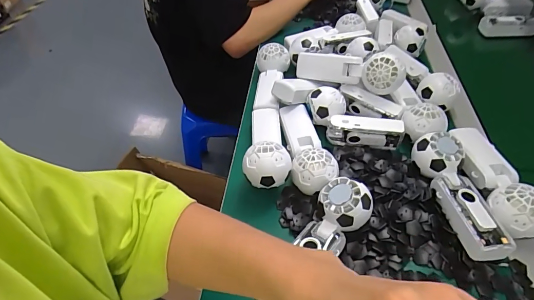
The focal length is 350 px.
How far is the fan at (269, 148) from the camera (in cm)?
51.0
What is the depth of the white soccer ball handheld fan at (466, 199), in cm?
42.8
